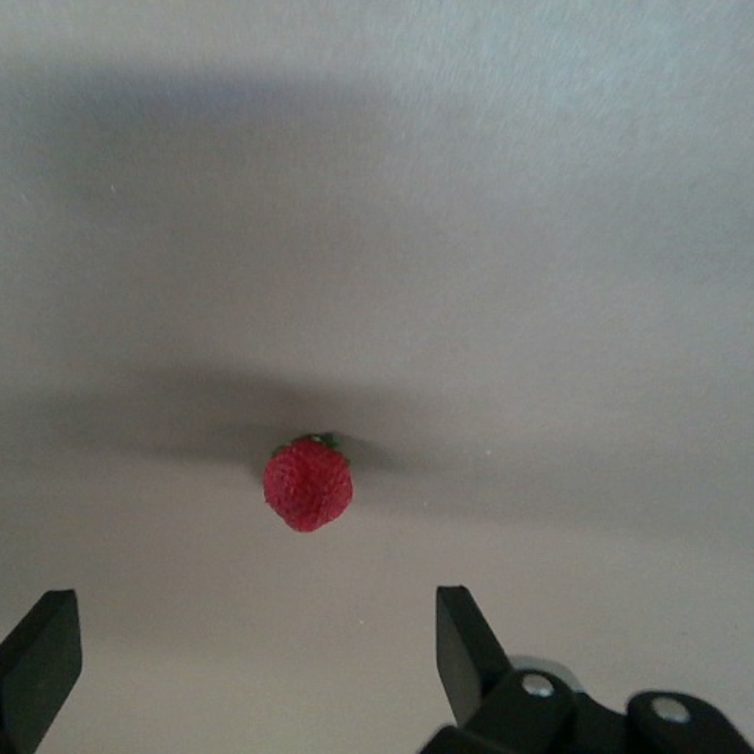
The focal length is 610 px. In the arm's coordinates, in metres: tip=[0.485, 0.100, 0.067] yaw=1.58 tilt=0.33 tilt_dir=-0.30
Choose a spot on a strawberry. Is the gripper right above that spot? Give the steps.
Strawberry: at (307, 475)
Going straight down, the gripper lands at: (280, 495)
Offset right in the image ≈ 0.009 m
Offset up in the image ≈ 0.006 m
Image right, in the arm's axes = (cos(yaw), sin(yaw)) = (cos(1.58), sin(1.58)) = (-0.009, 1.000)
Image up, in the arm's axes = (-sin(yaw), cos(yaw)) = (-1.000, -0.009)
Move = offset right × image right + offset up × image up = 0.009 × (-0.009, 1.000) + 0.006 × (-1.000, -0.009) = (-0.006, 0.009) m
New position = tip + move = (0.485, 0.100) + (-0.006, 0.009) = (0.479, 0.109) m
Distance to move = √((-0.006)² + 0.009²) = 0.011 m
Lined up (within 0.02 m)? 0.011 < 0.02, so yes
